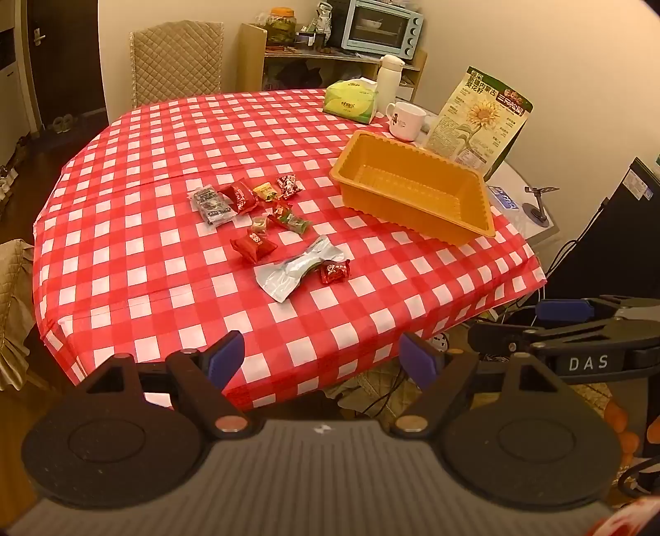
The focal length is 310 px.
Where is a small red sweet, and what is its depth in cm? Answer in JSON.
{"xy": [335, 272], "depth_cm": 40.0}
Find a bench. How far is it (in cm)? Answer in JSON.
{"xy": [165, 136], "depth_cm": 59.9}
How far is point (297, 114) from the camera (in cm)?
75.4
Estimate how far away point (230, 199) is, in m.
0.460
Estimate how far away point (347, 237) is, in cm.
45.6
